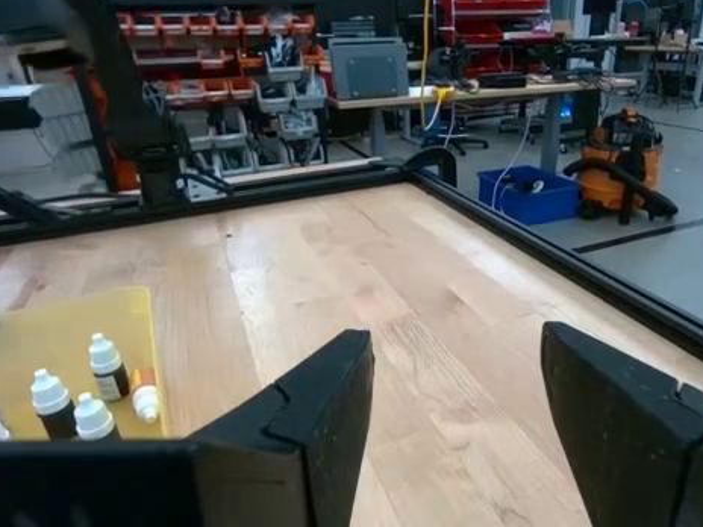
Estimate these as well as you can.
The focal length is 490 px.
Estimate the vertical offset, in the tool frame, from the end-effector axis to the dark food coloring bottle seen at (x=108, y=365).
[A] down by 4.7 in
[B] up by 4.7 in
[A] down by 4.7 in

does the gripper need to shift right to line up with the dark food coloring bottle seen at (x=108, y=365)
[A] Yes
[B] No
[B] No

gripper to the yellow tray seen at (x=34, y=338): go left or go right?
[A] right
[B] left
[B] left

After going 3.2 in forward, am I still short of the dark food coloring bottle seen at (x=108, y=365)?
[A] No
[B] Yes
[B] Yes

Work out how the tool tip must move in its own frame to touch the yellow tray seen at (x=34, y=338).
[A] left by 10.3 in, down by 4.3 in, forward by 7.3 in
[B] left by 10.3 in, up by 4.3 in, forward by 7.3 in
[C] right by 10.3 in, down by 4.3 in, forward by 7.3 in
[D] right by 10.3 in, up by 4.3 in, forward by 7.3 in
[A] left by 10.3 in, down by 4.3 in, forward by 7.3 in

